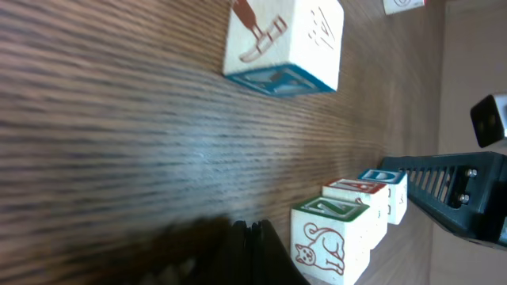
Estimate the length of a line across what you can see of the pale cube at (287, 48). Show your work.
Real span ~ 4.0 cm
Edge pixels: (226, 48), (341, 48)
Apparent span = 341 - 226 = 115 px
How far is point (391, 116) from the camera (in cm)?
27.1
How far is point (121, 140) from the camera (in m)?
0.065
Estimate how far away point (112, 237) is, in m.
0.065
